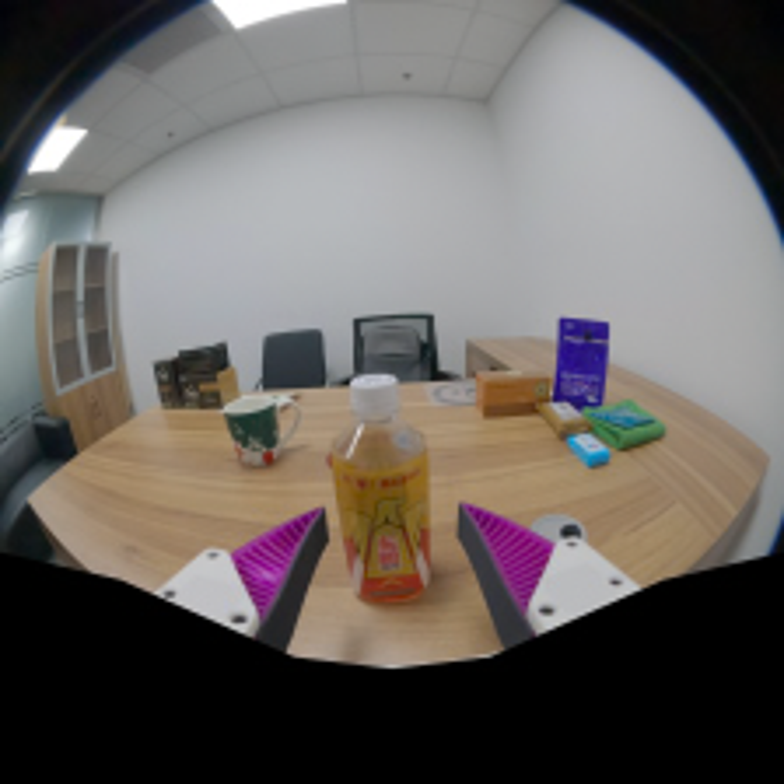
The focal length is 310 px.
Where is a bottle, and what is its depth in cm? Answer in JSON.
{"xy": [379, 463], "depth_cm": 17.5}
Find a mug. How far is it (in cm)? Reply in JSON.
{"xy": [253, 425], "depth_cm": 41.2}
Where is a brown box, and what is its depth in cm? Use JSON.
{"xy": [498, 393], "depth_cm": 56.7}
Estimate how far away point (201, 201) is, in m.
1.548
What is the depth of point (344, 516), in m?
0.189
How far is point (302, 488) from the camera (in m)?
0.383
